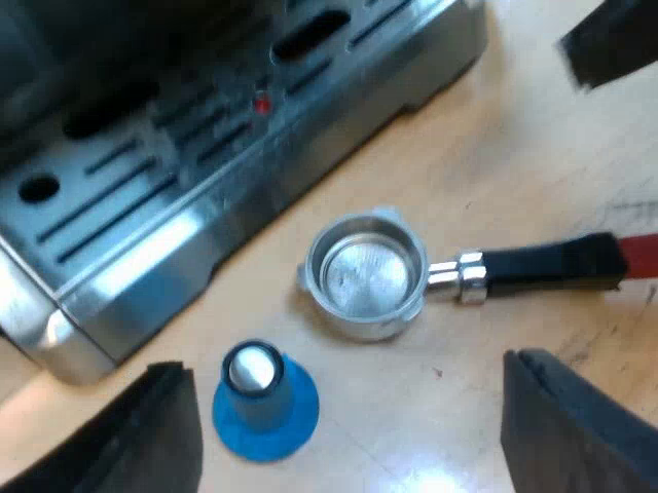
(1) Range to the metal holder at (367, 275)? In cm, please.
Solution: 31.6 centimetres
(2) Could you check which is nearer to the camera, pixel (581, 25) or the blue tamper at (264, 401)?
Solution: pixel (581, 25)
(3) Quick one: depth of pixel (53, 379)? In cm, please.
Solution: 31.0 centimetres
(4) How far does pixel (494, 31) lie from the point of view of this shot? In cm, please.
Solution: 43.3 centimetres
(5) Which has the lower depth value, pixel (236, 405) or pixel (598, 309)?
Solution: pixel (236, 405)
